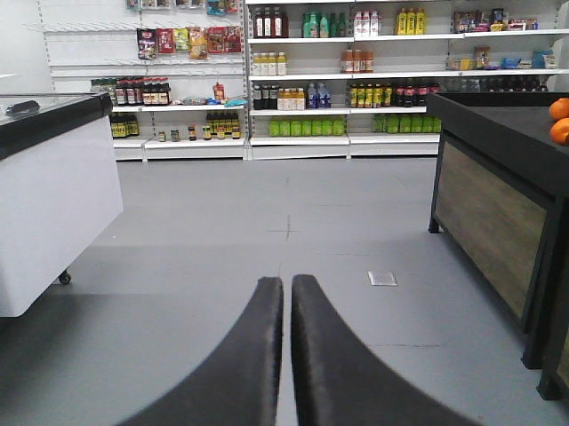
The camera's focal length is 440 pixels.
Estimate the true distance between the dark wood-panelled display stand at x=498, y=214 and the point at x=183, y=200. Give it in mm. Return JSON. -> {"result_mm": 2000}
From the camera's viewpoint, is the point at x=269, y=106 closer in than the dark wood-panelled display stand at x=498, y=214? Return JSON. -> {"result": false}
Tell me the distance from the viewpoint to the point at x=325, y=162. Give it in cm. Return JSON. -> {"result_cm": 376.2}
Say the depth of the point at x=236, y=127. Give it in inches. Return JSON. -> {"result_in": 156.6}
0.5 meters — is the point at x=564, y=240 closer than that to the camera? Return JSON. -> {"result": false}
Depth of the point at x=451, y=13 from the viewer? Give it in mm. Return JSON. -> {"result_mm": 3786}
